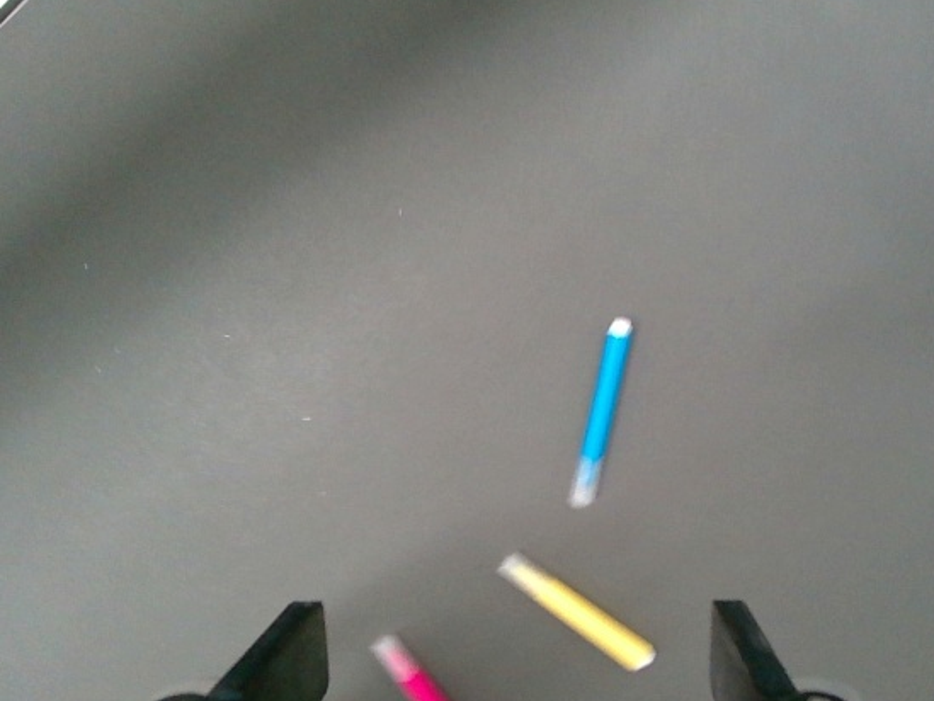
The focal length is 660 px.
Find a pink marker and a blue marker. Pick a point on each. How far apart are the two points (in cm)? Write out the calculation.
Pink marker: pixel (417, 686), depth ≈ 51.5 cm
Blue marker: pixel (603, 407), depth ≈ 45.5 cm
Offset across the image ≈ 26.2 cm
Depth offset = 51.5 - 45.5 = 6.0 cm
Total distance = √(offset across the image² + depth offset²) = √(26.2² + 6.0²) = 26.9 cm
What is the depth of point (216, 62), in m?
0.435
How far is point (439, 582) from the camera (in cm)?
50.1
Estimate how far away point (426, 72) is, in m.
0.427
